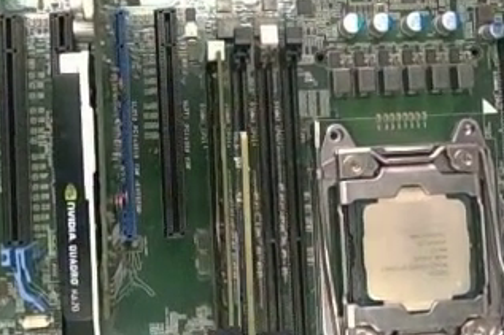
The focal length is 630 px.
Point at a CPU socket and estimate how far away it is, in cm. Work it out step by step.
Pixel: (414, 277)
Endpoints: (316, 252), (502, 241)
Span in pixels = sqrt((502 - 316)^2 + (252 - 241)^2) = 186 px
Real span: about 7.6 cm
Distance = focal length * real span / span in pixels = 630 * 7.6 / 186 = 25.7 cm
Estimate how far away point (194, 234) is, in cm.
25.1
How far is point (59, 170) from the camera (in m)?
0.181
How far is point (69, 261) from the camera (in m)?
0.180
